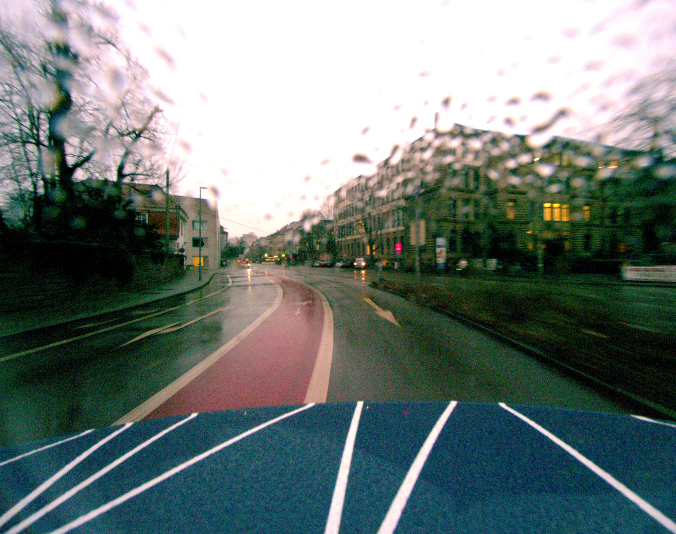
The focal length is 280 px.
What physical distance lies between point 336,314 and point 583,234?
5062cm

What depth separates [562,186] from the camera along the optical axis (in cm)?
4036

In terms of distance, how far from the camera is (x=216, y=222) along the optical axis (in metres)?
56.6

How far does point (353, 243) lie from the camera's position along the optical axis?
64.8m

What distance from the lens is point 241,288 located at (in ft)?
63.0

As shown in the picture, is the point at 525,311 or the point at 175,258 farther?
the point at 175,258

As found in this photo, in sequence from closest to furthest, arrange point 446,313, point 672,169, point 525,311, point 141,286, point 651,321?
1. point 651,321
2. point 525,311
3. point 446,313
4. point 141,286
5. point 672,169

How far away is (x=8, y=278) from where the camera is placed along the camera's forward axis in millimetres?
10166

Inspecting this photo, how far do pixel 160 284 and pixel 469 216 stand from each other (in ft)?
123

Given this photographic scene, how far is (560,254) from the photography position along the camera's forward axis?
87.3 feet

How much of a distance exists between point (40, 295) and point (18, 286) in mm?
834

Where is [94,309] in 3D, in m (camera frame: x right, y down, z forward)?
(-9.26, 1.61, 11.49)

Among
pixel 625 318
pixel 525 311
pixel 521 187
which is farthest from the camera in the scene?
pixel 521 187

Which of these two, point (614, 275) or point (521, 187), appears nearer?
point (614, 275)

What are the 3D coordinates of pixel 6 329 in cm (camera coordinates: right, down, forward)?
(-906, 170, 847)

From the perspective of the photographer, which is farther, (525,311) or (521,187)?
(521,187)

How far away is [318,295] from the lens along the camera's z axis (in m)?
13.8

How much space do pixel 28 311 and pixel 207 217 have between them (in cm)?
4876

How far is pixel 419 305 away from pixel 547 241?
24871mm

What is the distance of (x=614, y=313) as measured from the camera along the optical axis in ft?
15.3

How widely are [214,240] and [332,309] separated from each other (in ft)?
173

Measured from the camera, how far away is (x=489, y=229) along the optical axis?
39.4 meters

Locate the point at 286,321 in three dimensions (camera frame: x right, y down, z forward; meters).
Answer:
(-1.46, 1.58, 8.29)
